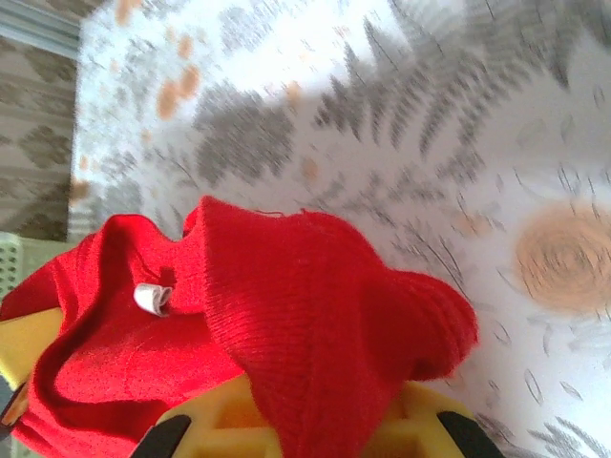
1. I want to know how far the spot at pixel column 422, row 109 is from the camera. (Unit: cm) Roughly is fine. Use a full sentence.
The camera sees the spot at pixel column 422, row 109 at a depth of 20cm.
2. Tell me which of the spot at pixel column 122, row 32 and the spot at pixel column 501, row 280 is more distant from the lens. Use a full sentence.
Of the spot at pixel column 122, row 32 and the spot at pixel column 501, row 280, the one sitting further away is the spot at pixel column 122, row 32.
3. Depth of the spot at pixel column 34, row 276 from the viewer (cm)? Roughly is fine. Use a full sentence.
The estimated depth of the spot at pixel column 34, row 276 from the camera is 21cm.
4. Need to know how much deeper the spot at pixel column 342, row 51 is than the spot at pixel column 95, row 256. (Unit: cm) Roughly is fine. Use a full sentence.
The difference in camera distance, the spot at pixel column 342, row 51 minus the spot at pixel column 95, row 256, is 5cm.
